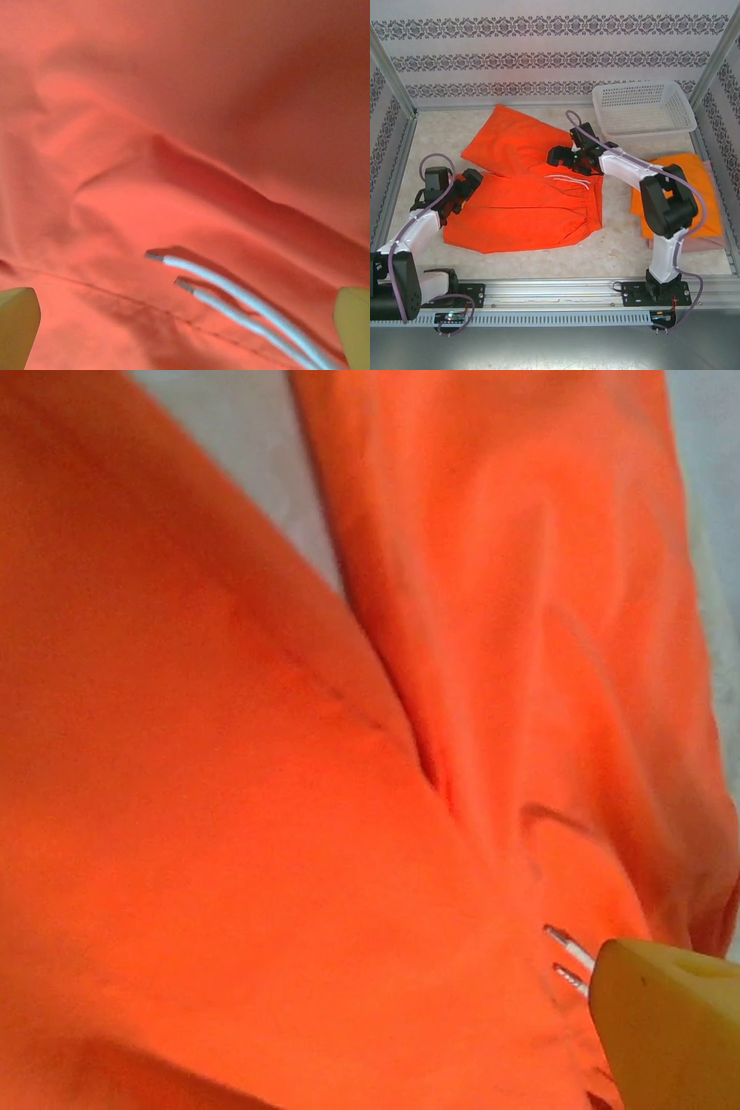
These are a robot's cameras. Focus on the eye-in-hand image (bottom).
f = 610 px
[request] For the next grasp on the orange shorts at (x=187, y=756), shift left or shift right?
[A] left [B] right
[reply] [A]
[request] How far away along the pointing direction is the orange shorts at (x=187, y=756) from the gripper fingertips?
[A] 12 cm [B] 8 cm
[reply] [B]
